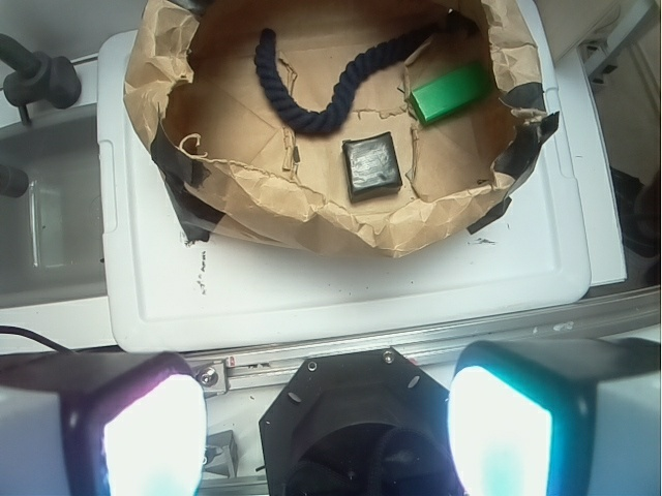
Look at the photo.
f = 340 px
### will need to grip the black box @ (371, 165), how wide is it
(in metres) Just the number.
0.040

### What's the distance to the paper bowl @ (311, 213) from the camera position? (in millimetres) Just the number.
168

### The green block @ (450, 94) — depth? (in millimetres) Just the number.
271

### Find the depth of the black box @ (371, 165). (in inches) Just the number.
10.6

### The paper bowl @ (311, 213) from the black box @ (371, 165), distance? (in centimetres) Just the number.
12.1

